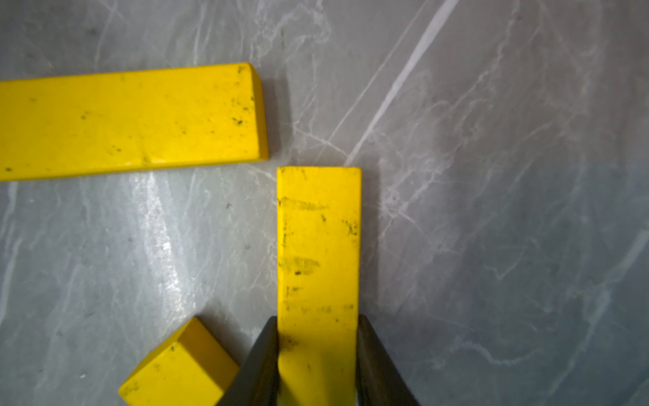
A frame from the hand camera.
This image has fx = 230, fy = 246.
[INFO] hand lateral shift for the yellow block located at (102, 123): 71 mm left
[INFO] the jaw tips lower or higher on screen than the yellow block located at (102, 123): lower
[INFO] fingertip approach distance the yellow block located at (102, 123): 13 mm
